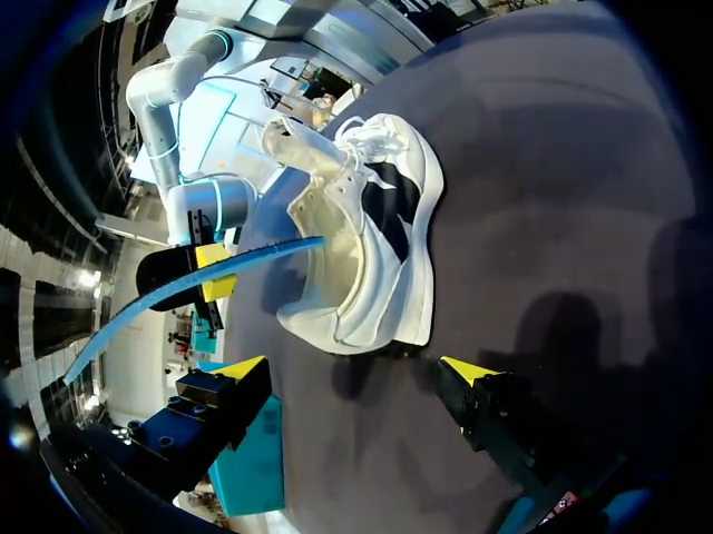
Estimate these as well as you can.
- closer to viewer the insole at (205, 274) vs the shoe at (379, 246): insole
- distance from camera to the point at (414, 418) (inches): 7.3
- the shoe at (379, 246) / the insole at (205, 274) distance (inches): 4.7
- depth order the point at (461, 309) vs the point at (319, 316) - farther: point at (461, 309)
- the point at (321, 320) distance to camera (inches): 6.1
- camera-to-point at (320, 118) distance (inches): 82.4
